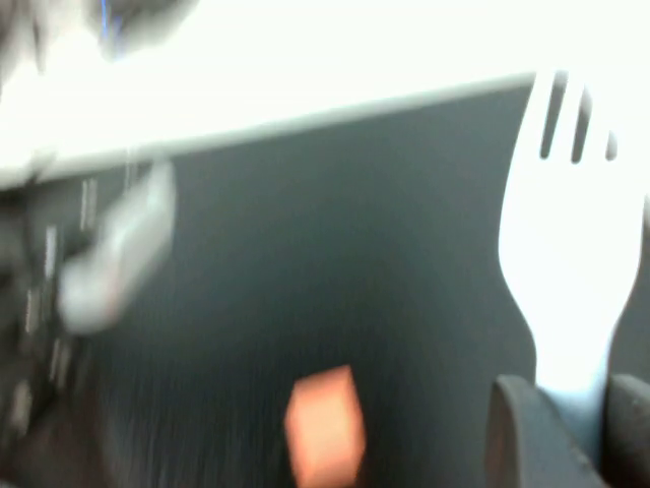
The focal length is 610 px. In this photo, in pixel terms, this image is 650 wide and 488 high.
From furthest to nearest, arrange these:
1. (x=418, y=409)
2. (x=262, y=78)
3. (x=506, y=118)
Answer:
(x=262, y=78), (x=506, y=118), (x=418, y=409)

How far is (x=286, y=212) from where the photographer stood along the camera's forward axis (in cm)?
51.0

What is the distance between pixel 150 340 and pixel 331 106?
278 mm

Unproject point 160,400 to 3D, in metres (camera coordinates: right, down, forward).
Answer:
(-0.110, 0.097, 0.421)

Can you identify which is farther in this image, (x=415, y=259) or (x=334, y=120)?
(x=334, y=120)

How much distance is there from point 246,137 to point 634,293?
348 mm

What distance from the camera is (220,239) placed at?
0.501m

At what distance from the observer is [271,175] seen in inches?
21.17

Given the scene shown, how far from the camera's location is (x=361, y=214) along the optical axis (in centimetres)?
50.0

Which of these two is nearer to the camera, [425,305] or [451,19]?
[425,305]

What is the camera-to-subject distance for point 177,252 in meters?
0.498

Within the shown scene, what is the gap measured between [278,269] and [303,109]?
188 mm

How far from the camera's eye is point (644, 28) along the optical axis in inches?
21.21

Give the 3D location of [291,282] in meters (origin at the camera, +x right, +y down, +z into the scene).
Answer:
(-0.024, 0.019, 0.468)

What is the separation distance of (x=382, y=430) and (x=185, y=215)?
24.9cm

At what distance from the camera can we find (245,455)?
1.283 feet

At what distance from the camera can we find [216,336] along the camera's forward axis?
44.7 centimetres

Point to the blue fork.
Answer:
(568, 255)
